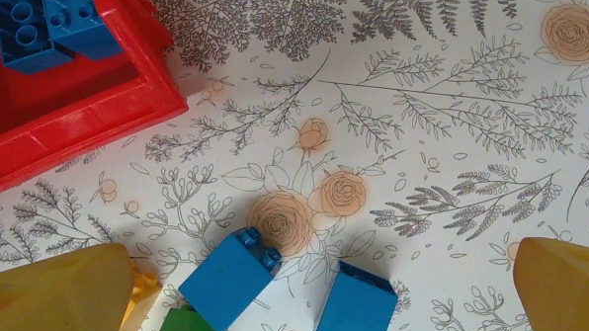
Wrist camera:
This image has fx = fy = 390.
Query: If a crop mistakenly cut the part of the red tray at (120, 92) out of the photo, which half was removed, left or right?
A: left
B: right
Result: A
Query: If you ran np.flipud on the photo, which side would the red tray at (120, 92) appear on, right or left?
A: right
B: left
Result: B
